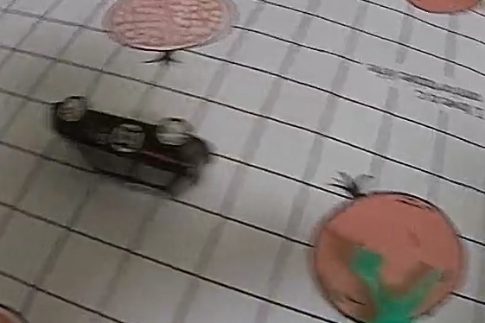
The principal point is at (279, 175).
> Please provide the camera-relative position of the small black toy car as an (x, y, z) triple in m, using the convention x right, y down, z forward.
(-0.058, -0.017, 0.202)
